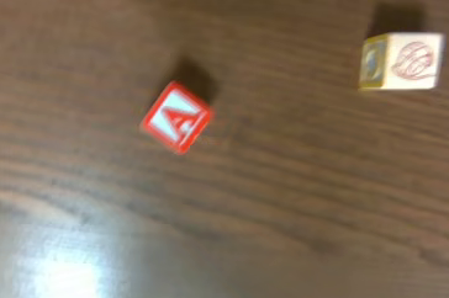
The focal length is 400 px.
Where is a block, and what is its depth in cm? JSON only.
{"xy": [401, 54], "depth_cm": 21.9}
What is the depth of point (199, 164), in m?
0.262
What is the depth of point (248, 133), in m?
0.258
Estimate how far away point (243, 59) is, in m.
0.246
